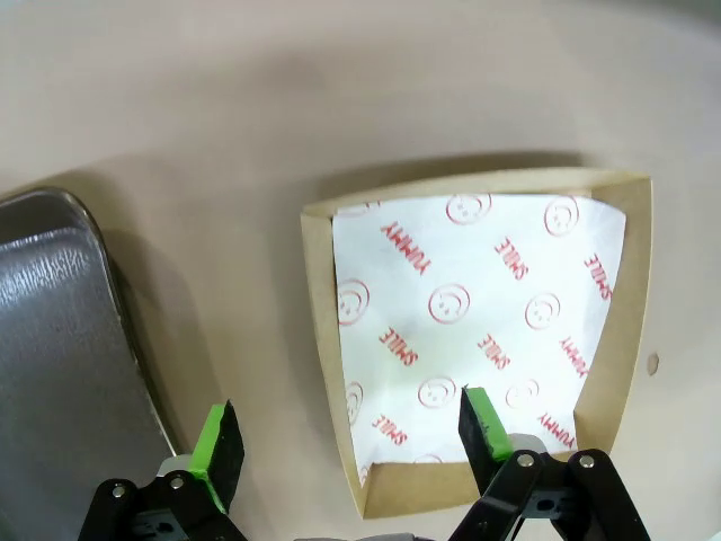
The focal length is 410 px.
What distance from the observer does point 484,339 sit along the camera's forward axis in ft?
0.568

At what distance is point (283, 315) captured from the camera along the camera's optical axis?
16.6 cm

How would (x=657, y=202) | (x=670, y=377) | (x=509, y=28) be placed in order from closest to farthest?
(x=509, y=28) < (x=657, y=202) < (x=670, y=377)

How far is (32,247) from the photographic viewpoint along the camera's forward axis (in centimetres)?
14.8

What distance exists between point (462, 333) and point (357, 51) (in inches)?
4.81

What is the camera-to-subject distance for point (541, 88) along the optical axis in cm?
14.2

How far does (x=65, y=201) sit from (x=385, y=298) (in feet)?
0.428

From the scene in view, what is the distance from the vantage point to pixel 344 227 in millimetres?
150

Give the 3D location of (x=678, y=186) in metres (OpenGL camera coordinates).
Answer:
(0.159, 0.044, -0.155)

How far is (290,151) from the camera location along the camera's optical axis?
0.147m

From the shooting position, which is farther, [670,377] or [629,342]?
[670,377]

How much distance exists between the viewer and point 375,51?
5.37 inches

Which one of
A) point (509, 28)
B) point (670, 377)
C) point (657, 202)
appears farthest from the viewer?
point (670, 377)

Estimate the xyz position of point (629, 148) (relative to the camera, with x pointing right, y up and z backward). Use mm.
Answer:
(122, 58, -150)

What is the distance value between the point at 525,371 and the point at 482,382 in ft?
0.072

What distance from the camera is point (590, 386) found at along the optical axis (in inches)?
7.04

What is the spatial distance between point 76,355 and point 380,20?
8.00 inches

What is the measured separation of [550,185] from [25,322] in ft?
0.831

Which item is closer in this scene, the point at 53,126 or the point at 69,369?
the point at 53,126

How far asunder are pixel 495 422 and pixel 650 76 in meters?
0.169

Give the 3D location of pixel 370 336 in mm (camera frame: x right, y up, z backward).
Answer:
(4, -25, -168)

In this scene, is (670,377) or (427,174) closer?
(427,174)

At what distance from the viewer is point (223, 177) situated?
0.487ft
